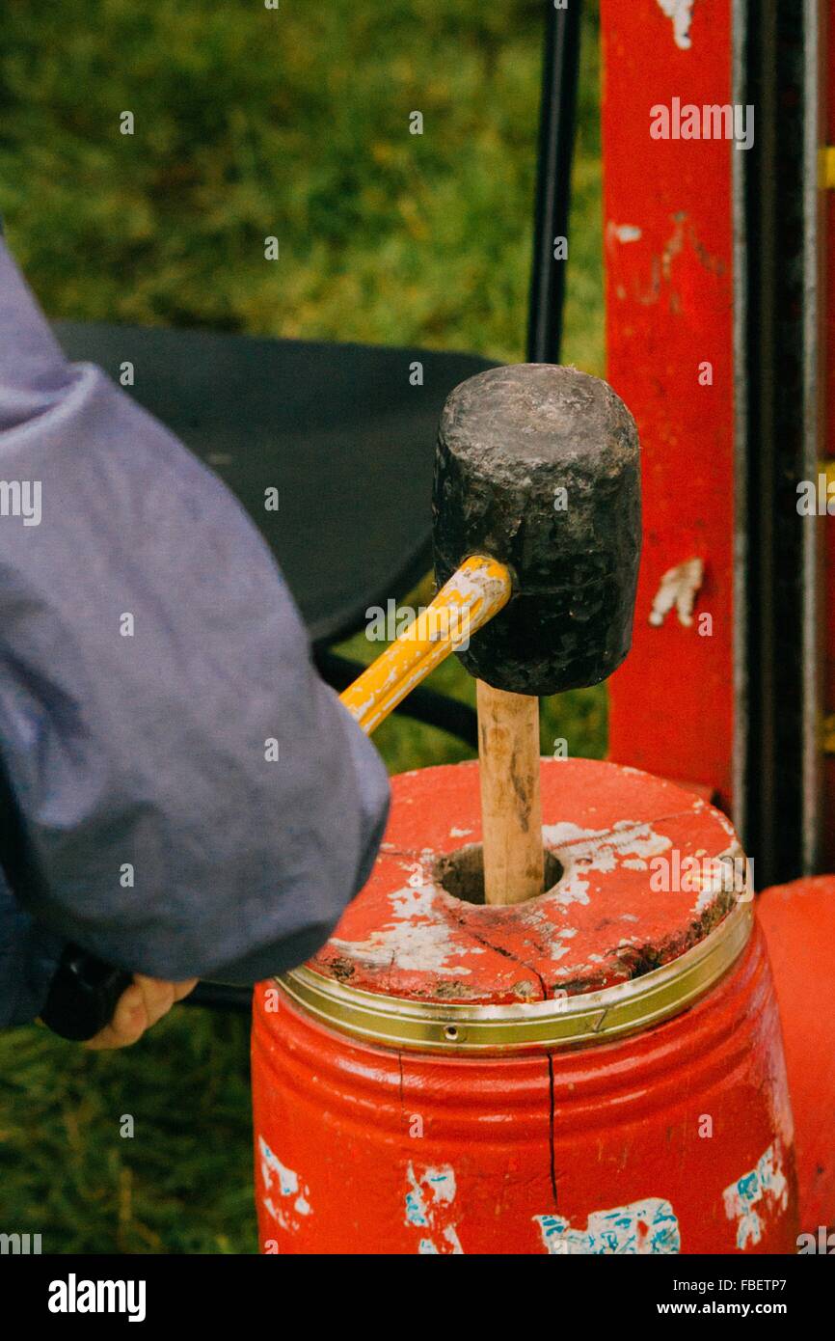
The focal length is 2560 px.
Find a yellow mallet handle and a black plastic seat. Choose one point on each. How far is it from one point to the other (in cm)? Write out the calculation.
Yellow mallet handle: pixel (429, 639), depth: about 105.9 cm
Black plastic seat: pixel (305, 447), depth: about 187.9 cm
Offset in the image plane: about 17.5 cm
Depth offset = 187.9 - 105.9 = 82.0 cm
Straight-line distance = sqrt(offset in the image plane^2 + depth offset^2) = sqrt(17.5^2 + 82.0^2) = 83.8 cm
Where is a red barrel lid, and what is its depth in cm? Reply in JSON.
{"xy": [581, 912], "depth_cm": 114.3}
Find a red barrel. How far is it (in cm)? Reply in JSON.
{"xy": [531, 1042], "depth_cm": 107.8}
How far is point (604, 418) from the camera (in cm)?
106.2
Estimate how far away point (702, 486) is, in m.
1.46
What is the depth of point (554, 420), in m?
1.06
